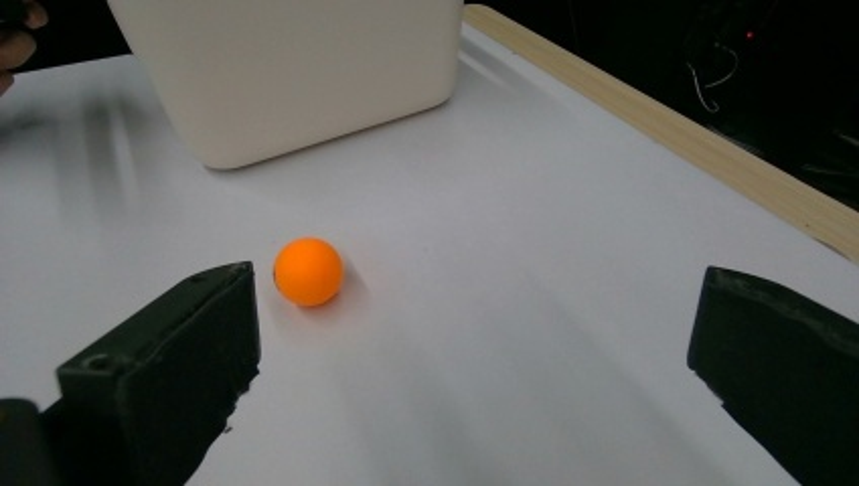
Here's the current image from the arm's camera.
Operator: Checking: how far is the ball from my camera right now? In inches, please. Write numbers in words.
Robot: Ten inches.
